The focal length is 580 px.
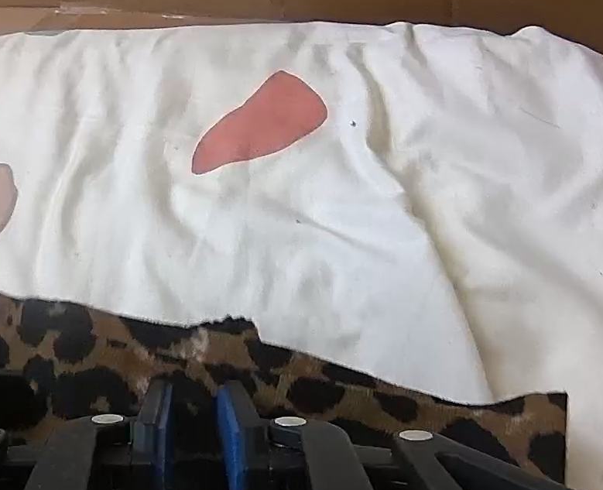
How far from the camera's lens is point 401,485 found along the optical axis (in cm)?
8.2

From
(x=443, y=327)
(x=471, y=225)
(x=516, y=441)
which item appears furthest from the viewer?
(x=471, y=225)

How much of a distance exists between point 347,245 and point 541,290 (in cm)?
8.1

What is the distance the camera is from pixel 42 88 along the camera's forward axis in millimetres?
329

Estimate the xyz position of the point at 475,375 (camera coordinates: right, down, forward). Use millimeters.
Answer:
(61, 44, 189)

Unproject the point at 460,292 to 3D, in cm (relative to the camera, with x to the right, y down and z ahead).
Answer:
(6.1, 1.8, 21.5)

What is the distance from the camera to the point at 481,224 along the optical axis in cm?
23.5

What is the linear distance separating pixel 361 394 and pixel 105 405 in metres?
0.074

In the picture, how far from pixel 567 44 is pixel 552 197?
94 mm

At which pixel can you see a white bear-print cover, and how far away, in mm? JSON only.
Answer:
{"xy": [365, 198], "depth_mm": 248}

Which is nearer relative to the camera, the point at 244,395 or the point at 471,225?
the point at 244,395

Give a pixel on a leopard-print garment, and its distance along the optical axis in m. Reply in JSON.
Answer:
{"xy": [365, 399], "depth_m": 0.145}

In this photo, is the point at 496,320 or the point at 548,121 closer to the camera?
the point at 496,320

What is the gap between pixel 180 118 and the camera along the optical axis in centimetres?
29.9

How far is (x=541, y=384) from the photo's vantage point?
0.626 ft

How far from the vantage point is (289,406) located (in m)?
0.144

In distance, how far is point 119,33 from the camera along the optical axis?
363 millimetres

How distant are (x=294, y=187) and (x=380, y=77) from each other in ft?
0.282

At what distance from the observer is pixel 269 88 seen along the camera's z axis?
30.5 cm
